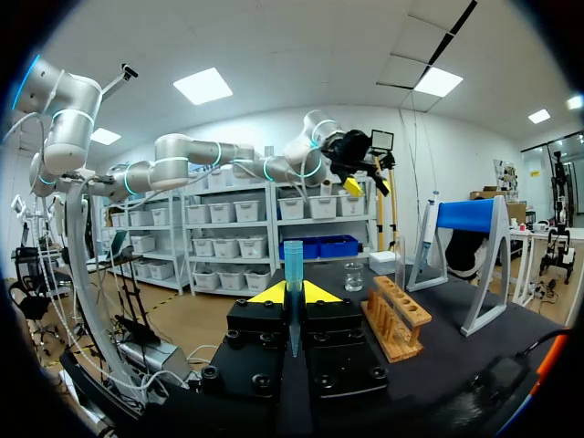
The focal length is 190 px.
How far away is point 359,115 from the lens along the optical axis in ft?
8.30

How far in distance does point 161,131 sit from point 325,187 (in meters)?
3.08

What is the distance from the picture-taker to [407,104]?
2.32 meters

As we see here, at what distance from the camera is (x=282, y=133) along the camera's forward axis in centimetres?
262.5

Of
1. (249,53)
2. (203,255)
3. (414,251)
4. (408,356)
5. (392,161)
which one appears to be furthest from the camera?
(414,251)

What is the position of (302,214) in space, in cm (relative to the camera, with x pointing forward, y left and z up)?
(210.8, -7.5, -2.2)

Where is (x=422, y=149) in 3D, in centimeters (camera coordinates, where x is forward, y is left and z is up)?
(245.2, -199.9, 100.6)

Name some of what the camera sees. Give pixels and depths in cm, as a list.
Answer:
- slim pipette (428,233): 43.2 cm

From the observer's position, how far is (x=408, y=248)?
244.2 cm

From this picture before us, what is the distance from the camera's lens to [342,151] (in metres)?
0.44

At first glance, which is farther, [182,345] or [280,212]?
[280,212]

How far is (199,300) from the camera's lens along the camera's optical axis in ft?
6.63

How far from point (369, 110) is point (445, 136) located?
4.966ft

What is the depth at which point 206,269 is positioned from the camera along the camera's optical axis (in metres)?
2.48

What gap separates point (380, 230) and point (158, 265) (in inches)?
120.89

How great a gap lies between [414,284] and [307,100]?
269.0cm

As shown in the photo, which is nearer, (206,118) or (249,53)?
(249,53)

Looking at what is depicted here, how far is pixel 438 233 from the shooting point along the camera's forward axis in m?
0.48
